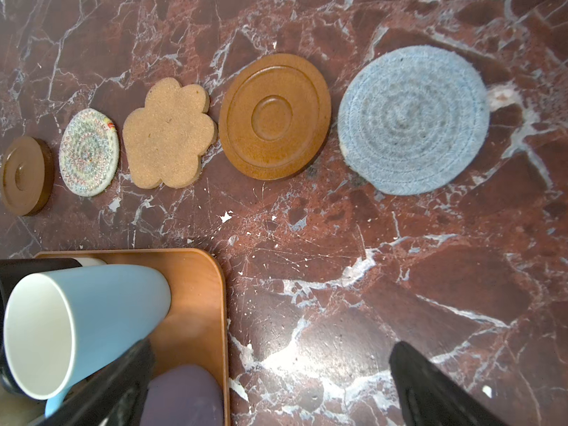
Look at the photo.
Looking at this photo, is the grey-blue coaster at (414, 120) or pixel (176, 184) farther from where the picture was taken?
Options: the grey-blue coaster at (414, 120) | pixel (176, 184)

pixel (176, 184)

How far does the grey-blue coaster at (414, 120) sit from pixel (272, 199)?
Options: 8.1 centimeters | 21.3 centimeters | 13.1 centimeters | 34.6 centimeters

13.1 centimeters

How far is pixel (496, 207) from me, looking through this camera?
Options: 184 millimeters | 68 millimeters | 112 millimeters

184 millimeters

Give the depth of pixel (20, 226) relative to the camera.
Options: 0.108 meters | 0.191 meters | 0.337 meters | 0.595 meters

0.337 meters

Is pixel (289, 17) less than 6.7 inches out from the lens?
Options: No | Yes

No

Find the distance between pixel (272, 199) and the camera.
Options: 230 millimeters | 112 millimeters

230 millimeters

